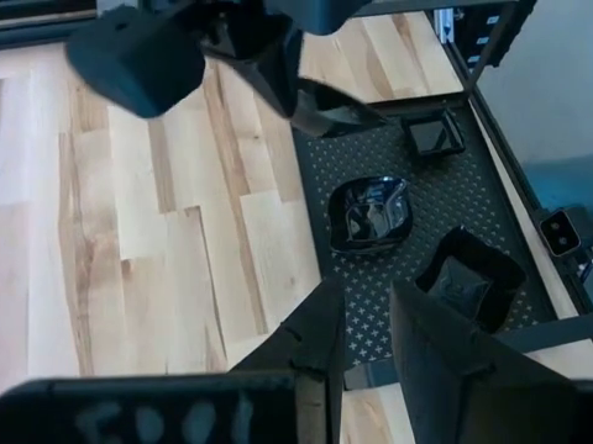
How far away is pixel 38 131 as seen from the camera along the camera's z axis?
49.4cm

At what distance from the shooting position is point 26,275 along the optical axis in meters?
0.425

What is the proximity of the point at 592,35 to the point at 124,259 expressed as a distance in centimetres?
205.3

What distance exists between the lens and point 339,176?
46.4 cm

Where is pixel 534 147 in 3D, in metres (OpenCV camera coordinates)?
(0.865, -0.273, 1.371)

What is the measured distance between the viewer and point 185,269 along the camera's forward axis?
42.4 cm

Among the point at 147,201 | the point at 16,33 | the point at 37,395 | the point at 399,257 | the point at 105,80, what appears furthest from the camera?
the point at 16,33

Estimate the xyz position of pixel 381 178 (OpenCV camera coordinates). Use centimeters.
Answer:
(9.2, -4.7, 42.4)

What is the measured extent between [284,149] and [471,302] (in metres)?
0.271

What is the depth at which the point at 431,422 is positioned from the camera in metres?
0.072

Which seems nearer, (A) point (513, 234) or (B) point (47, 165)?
(A) point (513, 234)

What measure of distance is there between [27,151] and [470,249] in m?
0.503

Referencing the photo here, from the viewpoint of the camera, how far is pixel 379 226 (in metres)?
0.411

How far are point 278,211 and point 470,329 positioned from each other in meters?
0.381

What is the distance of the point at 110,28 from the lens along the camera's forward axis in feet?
0.610

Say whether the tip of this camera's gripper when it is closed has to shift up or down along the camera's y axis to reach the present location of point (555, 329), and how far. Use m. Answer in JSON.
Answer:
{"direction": "down", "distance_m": 0.050}

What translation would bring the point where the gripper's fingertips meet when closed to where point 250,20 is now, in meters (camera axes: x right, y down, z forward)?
(-0.044, -0.124, 0.101)

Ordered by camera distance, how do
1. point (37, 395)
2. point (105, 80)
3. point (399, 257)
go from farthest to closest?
1. point (399, 257)
2. point (105, 80)
3. point (37, 395)

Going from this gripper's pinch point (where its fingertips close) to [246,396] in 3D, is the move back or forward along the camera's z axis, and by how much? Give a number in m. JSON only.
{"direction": "back", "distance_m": 0.072}

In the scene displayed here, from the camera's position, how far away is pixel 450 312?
81 mm

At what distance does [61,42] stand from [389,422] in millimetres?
604

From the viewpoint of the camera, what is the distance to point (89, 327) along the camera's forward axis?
1.322 feet

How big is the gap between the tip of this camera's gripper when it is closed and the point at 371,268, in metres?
0.318

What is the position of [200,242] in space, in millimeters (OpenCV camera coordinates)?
(-100, 22, 436)

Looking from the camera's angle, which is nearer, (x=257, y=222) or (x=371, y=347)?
(x=371, y=347)

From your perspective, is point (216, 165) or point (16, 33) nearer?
point (216, 165)

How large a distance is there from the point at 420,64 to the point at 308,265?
1.061 feet
